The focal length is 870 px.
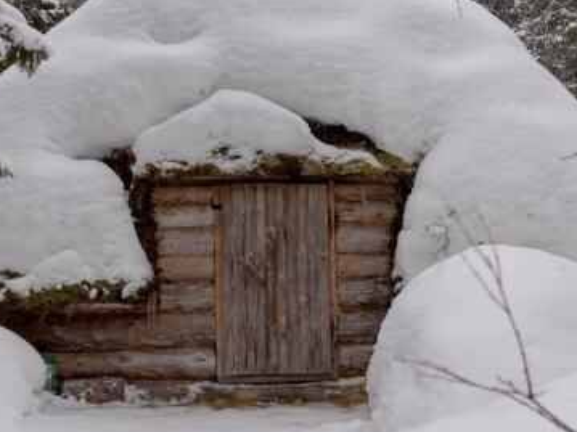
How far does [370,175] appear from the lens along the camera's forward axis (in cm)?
786

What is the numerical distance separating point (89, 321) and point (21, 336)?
24.2 inches

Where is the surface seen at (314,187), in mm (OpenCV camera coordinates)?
(238, -268, 8091)

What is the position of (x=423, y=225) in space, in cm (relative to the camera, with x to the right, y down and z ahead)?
(117, 8, 759)

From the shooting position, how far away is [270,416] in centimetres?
750

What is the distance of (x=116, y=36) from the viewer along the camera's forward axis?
27.3 ft

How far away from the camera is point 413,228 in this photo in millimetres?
7636

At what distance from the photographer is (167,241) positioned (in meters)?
8.07

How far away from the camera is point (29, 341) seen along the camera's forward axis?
314 inches

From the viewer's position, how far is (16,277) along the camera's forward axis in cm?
770

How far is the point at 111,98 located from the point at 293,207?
76.5 inches

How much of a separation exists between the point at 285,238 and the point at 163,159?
133 centimetres

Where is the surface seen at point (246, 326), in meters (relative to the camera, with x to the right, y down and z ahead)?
(-0.38, 1.02, 8.06)

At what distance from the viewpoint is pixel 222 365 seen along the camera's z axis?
26.4 ft

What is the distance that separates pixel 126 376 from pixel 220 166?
7.04 ft

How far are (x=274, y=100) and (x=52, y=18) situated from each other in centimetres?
693

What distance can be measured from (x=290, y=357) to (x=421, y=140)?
2315 mm

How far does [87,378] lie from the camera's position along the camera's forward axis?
803cm
